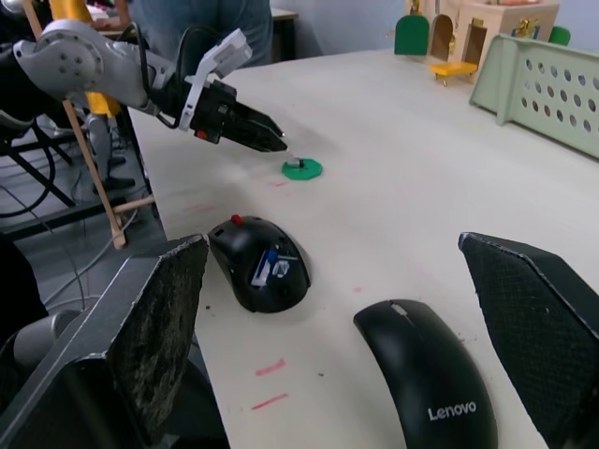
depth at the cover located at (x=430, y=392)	0.193 metres
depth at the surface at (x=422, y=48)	0.741 metres
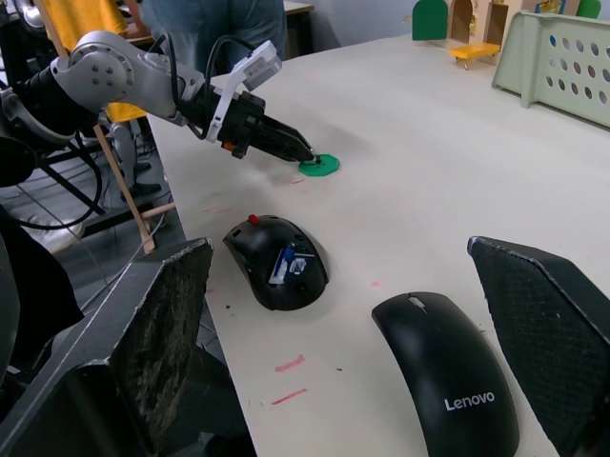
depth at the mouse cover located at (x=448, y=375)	0.199 metres
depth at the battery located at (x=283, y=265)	0.287 metres
